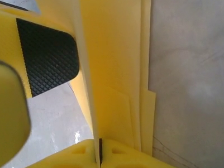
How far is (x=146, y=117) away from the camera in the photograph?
7.9 centimetres

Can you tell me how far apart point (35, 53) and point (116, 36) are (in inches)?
1.15

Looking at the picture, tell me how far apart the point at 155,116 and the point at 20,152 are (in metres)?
0.163

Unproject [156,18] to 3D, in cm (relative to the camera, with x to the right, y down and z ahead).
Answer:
(1.4, -2.1, 7.0)

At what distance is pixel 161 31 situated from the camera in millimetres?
70

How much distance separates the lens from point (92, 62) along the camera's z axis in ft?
0.300

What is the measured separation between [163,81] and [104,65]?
25 millimetres

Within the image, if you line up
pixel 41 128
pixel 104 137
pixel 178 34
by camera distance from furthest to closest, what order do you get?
pixel 41 128
pixel 104 137
pixel 178 34

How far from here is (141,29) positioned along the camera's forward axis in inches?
2.89

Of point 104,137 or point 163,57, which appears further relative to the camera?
point 104,137

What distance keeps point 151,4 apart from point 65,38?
0.030 meters

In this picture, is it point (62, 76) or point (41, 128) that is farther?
point (41, 128)

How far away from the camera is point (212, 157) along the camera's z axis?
0.066 m

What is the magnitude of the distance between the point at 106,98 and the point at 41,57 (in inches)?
1.24

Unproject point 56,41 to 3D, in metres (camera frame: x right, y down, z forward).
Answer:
(-0.019, -0.014, 0.072)

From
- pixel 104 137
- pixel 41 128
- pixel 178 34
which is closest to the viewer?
pixel 178 34

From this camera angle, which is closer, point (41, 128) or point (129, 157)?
point (129, 157)

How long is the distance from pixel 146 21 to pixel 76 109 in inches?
2.44

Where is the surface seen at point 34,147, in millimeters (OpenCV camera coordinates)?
(-60, 49, 169)

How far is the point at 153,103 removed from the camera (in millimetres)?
77

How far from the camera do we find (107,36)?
82 mm

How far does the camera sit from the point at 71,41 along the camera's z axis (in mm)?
73

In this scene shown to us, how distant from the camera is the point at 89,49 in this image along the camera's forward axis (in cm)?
9.1
